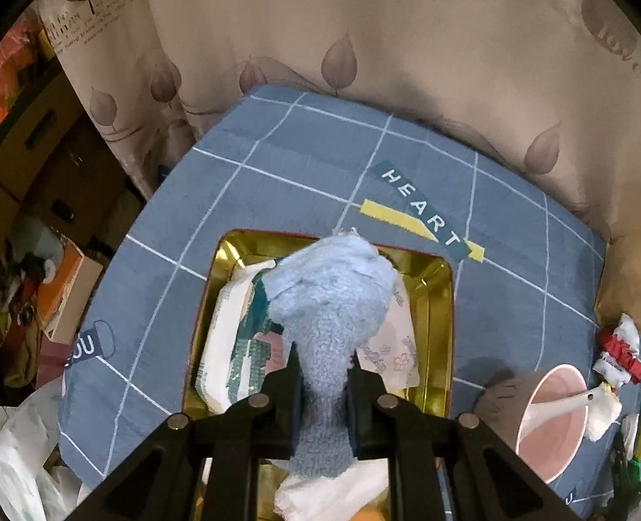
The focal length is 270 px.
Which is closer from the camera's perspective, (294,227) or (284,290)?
(284,290)

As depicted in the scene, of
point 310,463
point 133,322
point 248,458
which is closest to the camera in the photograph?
point 248,458

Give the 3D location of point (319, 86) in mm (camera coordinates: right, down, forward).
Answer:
(-2, -243, 313)

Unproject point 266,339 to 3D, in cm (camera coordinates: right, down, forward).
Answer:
(-3.0, 4.4, 14.1)

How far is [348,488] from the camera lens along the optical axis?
114mm

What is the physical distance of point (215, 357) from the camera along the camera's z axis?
0.505 feet

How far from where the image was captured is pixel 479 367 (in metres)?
0.193

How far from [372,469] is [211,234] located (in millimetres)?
234

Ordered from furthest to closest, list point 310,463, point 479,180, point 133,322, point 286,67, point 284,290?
point 286,67, point 479,180, point 133,322, point 284,290, point 310,463

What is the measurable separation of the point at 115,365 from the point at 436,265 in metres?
0.300

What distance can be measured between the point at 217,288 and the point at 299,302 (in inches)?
3.63

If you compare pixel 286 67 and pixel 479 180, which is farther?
pixel 286 67

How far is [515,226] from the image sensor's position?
251mm

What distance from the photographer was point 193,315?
0.688ft

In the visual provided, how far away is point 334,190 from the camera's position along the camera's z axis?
0.261 metres

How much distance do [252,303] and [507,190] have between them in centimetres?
32.3

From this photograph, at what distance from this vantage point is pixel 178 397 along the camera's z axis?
18.1 centimetres

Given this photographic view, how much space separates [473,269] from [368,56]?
26.5 centimetres

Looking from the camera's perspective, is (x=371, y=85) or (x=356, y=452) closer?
(x=356, y=452)

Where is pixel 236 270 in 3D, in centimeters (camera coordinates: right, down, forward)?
(-6.5, 0.7, 19.8)

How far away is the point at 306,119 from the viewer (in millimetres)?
299

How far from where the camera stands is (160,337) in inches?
7.85

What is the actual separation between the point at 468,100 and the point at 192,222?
331 millimetres
